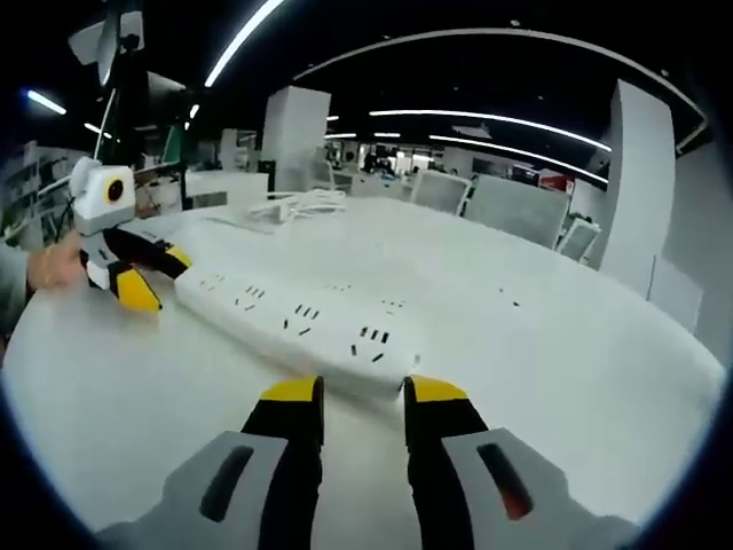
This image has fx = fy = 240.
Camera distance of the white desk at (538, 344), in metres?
0.19 metres.
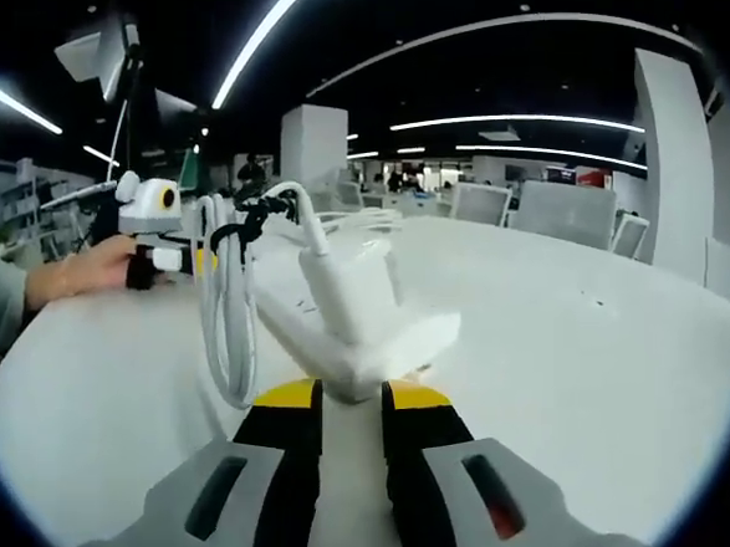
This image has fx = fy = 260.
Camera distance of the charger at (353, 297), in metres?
0.12 metres.
